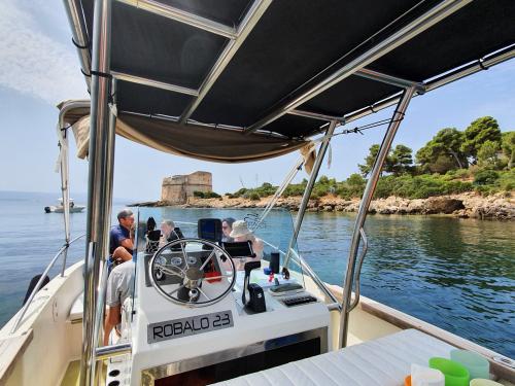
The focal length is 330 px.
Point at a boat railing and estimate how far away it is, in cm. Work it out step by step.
Pixel: (42, 280)
Opposite edges: (10, 332), (80, 235)
Size in the image = sqrt((80 - 10)^2 + (332 - 235)^2) = 120 px
Physical size ≈ 73.2 cm
Distance = focal length * physical size / size in the image = 330 * 73.2 / 120 = 201.3 cm
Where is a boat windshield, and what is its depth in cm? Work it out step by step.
Pixel: (222, 217)
Opposite edges: (138, 219), (295, 246)
Size in the image = sqrt((295 - 138)^2 + (246 - 219)^2) = 159 px
Physical size ≈ 104.5 cm
Distance = focal length * physical size / size in the image = 330 * 104.5 / 159 = 216.9 cm
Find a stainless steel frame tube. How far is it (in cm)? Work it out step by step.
Pixel: (366, 207)
Opposite edges: (339, 345), (405, 90)
Size in the image = sqrt((405 - 339)^2 + (345 - 90)^2) = 263 px
Physical size ≈ 155.0 cm
Distance = focal length * physical size / size in the image = 330 * 155.0 / 263 = 194.5 cm
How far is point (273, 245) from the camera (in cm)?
223.7
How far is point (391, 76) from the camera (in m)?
1.713
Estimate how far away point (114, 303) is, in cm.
217.9
